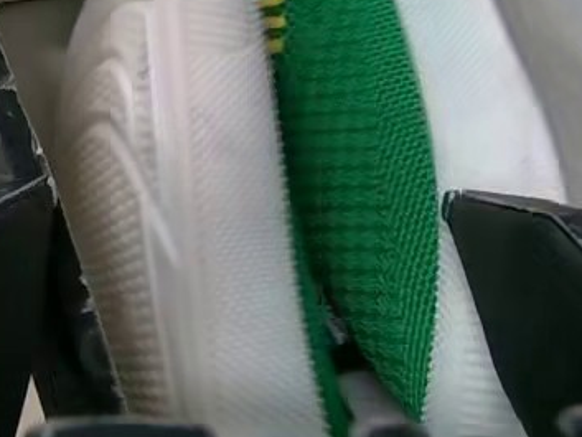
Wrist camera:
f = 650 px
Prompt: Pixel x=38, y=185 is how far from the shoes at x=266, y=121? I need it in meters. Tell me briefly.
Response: approx 0.037 meters

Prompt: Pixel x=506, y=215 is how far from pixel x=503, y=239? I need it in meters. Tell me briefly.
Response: approx 0.003 meters

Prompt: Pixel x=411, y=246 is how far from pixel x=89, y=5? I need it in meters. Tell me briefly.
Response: approx 0.071 meters

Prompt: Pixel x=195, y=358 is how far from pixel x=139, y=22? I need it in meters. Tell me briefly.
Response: approx 0.056 meters

